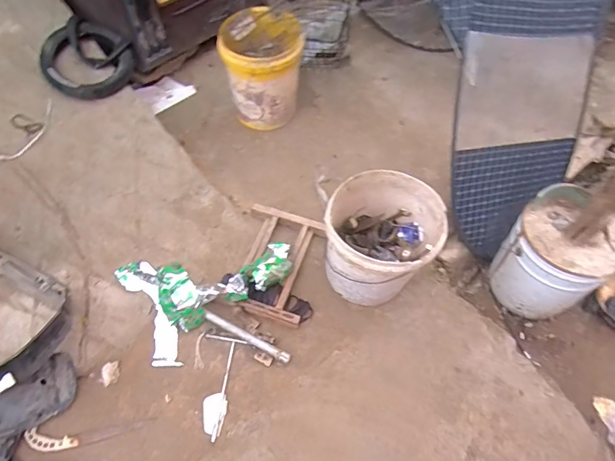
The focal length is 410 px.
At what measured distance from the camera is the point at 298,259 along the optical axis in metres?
1.401

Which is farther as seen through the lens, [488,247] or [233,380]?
[488,247]

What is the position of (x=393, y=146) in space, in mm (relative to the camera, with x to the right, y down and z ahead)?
(347, -342, 1707)

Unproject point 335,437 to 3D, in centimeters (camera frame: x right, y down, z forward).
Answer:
(7.7, 59.7, 119.2)

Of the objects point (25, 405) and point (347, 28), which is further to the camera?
point (347, 28)

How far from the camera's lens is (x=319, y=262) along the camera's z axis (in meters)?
1.427

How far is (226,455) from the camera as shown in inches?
44.06

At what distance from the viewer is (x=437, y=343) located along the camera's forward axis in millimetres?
1353

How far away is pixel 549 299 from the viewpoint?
1.408 m

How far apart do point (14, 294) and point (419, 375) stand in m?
1.297

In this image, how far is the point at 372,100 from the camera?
1.824 meters

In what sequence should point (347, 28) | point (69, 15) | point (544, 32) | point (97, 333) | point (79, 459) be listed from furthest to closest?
point (347, 28), point (69, 15), point (544, 32), point (97, 333), point (79, 459)

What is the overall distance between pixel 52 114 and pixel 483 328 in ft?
5.481

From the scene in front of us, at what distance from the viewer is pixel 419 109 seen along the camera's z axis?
1763 mm

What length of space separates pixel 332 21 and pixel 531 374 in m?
1.570

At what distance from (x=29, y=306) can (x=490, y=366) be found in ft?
4.839

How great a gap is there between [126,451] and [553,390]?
1.306 m

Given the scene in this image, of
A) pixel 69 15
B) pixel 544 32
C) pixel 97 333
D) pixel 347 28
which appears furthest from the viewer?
pixel 347 28

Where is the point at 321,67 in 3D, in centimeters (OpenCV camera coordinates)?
(6.0, -73.6, 185.9)

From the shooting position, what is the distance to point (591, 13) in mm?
1374

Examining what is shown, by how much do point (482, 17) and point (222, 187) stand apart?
0.999 metres

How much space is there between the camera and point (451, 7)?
1268 millimetres

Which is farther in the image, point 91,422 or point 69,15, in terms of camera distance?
point 69,15
